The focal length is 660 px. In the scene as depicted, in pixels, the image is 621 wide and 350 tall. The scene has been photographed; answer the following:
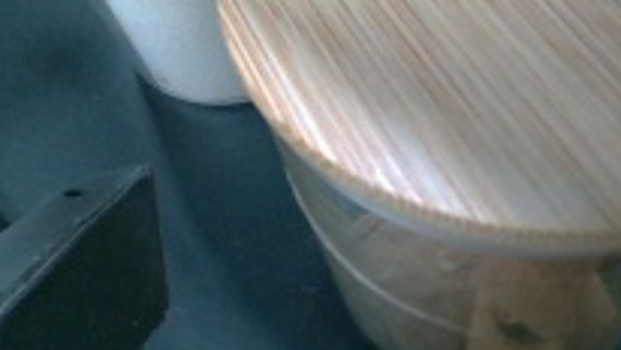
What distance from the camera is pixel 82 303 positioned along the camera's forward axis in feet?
0.257

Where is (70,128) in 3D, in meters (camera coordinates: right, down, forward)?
(-0.058, -0.012, 0.171)

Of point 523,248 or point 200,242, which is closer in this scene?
point 523,248

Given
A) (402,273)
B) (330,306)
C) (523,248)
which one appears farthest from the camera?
(330,306)

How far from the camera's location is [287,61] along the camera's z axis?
0.204 ft

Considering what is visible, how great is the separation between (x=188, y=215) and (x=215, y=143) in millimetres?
19

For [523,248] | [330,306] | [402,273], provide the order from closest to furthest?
1. [523,248]
2. [402,273]
3. [330,306]

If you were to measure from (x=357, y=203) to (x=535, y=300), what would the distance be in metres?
0.028

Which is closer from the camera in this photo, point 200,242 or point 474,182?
point 474,182

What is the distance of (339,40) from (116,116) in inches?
4.69

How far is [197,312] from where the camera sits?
143 millimetres

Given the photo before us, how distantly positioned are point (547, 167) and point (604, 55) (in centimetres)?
1.3

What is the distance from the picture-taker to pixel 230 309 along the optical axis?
14.2 centimetres

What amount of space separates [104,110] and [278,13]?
0.117m

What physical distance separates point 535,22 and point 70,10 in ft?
0.523

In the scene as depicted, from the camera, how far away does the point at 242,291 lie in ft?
0.470

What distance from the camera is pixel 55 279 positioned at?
0.074 meters

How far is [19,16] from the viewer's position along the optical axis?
192 mm

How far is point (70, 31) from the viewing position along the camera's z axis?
0.186 meters

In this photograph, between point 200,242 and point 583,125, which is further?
point 200,242

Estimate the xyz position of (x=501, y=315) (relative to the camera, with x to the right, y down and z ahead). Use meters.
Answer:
(0.025, 0.018, 0.082)

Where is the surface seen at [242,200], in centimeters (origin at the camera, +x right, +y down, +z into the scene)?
(-1.5, 0.6, 15.3)

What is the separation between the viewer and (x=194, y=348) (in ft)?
0.457
